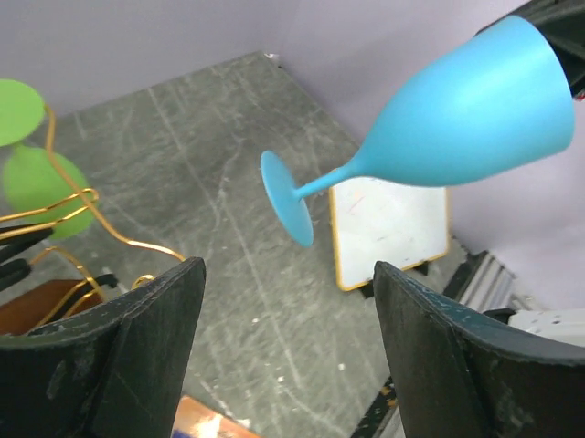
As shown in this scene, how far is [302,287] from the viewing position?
0.620 metres

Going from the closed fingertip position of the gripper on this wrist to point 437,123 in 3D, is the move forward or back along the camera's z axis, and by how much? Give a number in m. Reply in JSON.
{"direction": "forward", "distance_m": 0.045}

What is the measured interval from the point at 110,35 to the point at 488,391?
2.230ft

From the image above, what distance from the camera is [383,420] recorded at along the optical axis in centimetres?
56.2

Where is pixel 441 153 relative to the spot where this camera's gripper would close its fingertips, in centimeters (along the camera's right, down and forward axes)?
(8.3, -5.7, 5.1)

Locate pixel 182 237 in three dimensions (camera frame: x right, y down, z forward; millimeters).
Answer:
(-179, 27, 586)

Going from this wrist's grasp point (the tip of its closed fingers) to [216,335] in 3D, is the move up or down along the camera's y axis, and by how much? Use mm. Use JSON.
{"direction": "down", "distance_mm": 151}

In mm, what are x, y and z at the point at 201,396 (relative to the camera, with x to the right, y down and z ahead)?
(-123, 240, 486)

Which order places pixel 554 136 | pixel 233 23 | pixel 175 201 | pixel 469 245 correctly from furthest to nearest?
1. pixel 469 245
2. pixel 233 23
3. pixel 175 201
4. pixel 554 136

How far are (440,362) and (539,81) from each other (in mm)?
162

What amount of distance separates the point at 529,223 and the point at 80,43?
34.90 inches

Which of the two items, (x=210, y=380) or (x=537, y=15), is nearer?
(x=537, y=15)

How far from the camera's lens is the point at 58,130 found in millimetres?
593

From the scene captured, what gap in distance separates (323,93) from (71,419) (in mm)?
922

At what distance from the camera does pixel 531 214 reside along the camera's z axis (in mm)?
728

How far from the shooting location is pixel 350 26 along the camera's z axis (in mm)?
767

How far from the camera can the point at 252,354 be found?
0.537 meters

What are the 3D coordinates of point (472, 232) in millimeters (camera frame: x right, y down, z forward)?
(425, 25, 838)

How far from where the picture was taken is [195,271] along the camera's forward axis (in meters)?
0.136

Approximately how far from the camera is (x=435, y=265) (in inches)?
29.94

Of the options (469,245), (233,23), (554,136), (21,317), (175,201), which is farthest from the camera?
(469,245)

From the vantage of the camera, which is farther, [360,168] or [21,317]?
[21,317]

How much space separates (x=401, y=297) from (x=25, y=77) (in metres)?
0.633

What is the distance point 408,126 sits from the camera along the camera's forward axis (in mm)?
205

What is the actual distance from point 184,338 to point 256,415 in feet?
1.448

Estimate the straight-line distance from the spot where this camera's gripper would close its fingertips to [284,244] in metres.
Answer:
0.501

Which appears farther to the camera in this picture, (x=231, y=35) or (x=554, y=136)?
(x=231, y=35)
